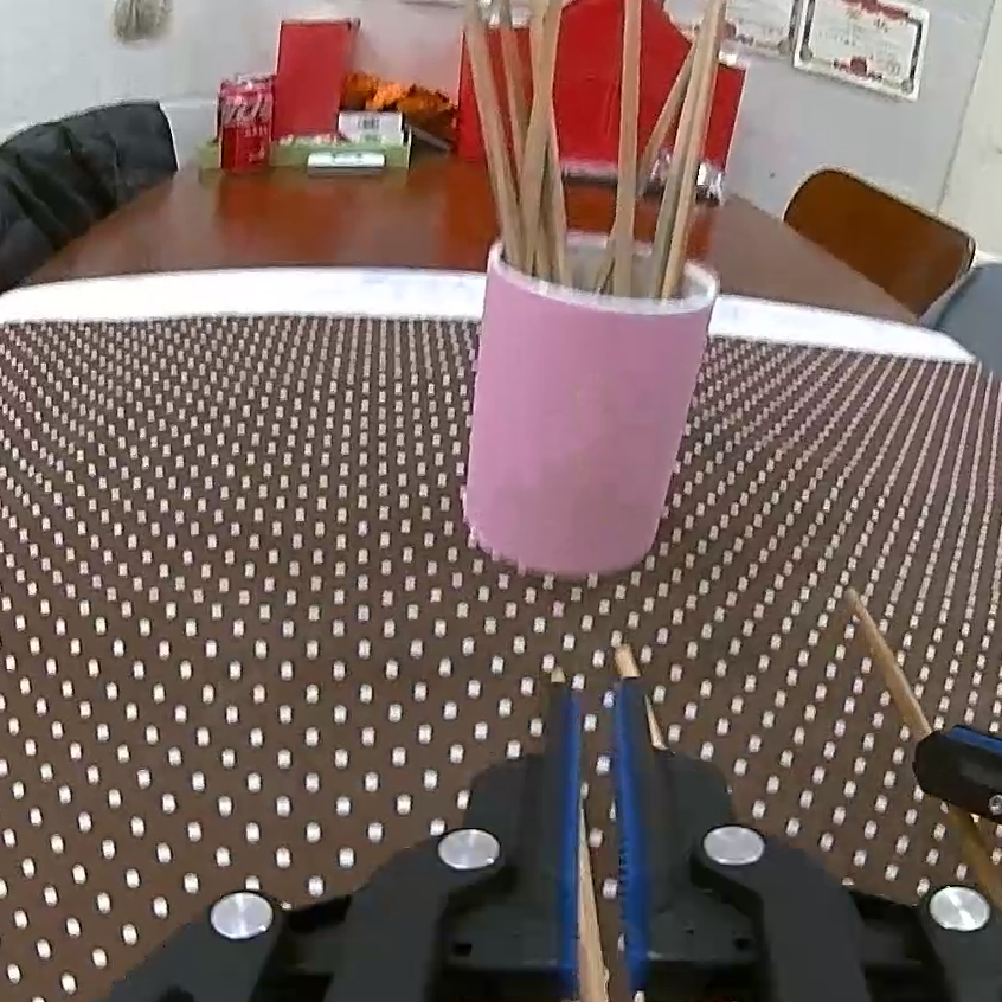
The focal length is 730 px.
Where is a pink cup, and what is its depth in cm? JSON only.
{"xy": [583, 383], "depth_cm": 23.1}
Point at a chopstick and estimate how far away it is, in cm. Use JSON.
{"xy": [971, 843], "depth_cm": 20.1}
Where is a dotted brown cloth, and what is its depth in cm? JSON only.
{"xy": [129, 624], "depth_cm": 21.5}
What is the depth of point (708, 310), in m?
0.235
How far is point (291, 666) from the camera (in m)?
0.220
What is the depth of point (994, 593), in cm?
31.1
